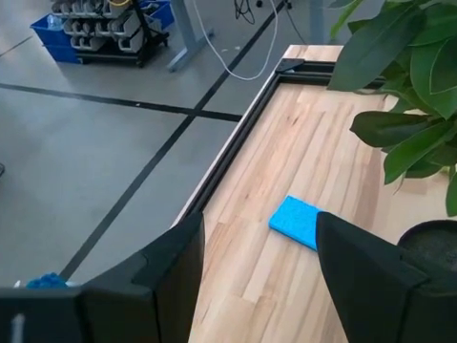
**Question:** Work out how much the end effector should move sideways and vertically to point at the plant pot at x=434, y=239. Roughly is fine.
**Answer:** Right: 217 millimeters, down: 132 millimeters.

**Question:** distance from fingertips to the blue rectangular sponge at x=294, y=218? Roughly is fine.
**Answer:** ~394 millimeters.

**Question:** What forward advance puts the fingertips level with the plant pot at x=434, y=239? Roughly is fine.
**Answer:** ~207 millimeters.

